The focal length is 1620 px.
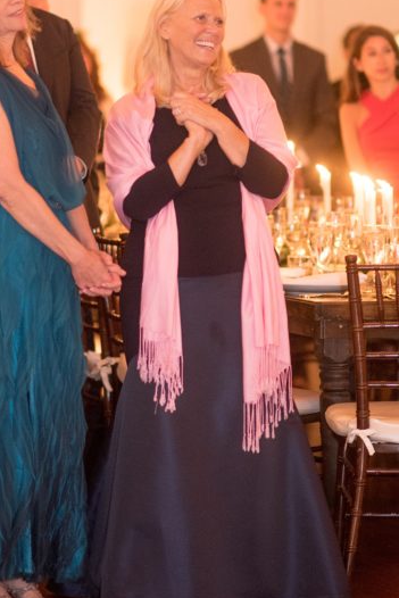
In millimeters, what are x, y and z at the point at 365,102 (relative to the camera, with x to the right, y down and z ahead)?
(845, -997, 8249)

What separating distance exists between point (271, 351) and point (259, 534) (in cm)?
50

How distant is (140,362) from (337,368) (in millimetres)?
843

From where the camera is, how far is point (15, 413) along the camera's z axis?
431 centimetres

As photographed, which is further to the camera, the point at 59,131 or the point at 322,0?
the point at 322,0

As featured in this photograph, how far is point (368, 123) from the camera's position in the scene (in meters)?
8.19

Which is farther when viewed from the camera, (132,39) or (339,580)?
(132,39)

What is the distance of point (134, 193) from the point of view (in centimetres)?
443

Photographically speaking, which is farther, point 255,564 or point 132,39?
point 132,39

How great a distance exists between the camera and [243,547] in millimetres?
4504

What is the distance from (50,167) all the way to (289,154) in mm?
724

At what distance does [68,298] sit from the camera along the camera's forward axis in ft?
14.4

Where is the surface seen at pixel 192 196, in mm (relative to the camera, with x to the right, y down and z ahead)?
(-19, -285, 4492)

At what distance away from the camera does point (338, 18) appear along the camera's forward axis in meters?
11.4

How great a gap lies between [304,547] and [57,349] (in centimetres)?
88

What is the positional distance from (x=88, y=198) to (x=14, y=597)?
1.42 m

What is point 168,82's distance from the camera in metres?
4.56

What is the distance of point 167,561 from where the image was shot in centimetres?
444

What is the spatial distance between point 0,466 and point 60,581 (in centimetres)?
45

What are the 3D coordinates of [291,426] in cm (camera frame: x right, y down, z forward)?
(26, 35, 456)

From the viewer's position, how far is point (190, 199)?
4.49 m
